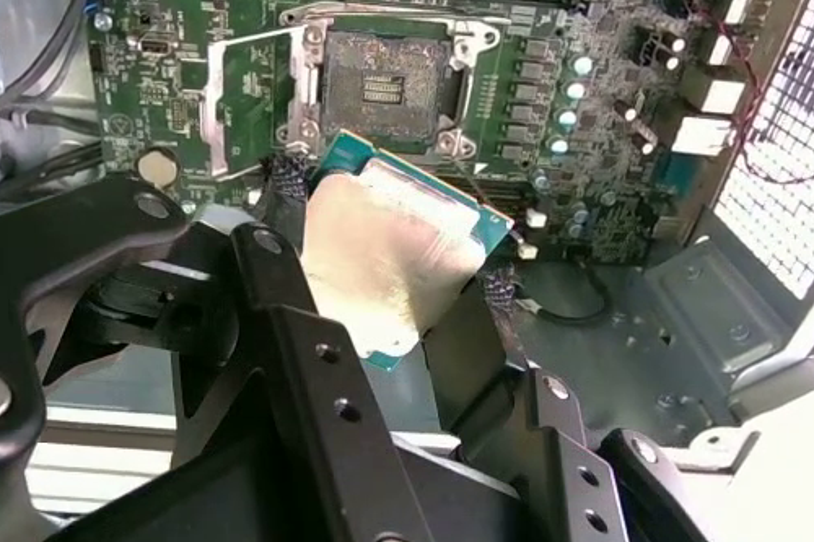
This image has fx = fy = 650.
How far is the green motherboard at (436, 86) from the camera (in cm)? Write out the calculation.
Physical size ~ 28.4 cm
Edges: (96, 86), (676, 86)
Apparent size = 676 - 96 = 580 px
Distance from the camera = focal length * physical size / apparent size = 650 * 28.4 / 580 = 31.8 cm
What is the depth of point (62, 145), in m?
0.355
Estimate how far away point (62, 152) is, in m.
0.357
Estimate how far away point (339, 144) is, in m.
0.134
